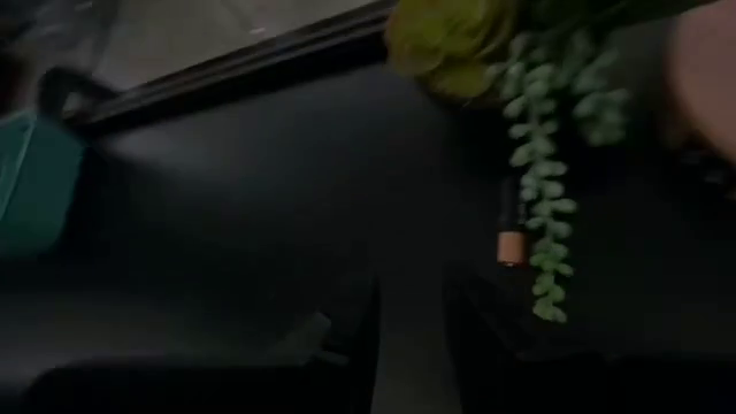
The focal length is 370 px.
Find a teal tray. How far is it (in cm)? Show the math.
Position in the image: (41, 151)
Endpoints: (41, 117), (41, 252)
Size in pixels = 252 - 117 = 135 px
Actual size: about 14.4 cm
Depth = focal length * actual size / size in pixels = 370 * 14.4 / 135 = 39.5 cm
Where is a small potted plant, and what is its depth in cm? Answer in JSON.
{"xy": [512, 56], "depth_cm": 16.9}
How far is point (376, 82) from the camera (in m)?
0.29
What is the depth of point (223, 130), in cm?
35.2
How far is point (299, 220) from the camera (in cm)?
27.9
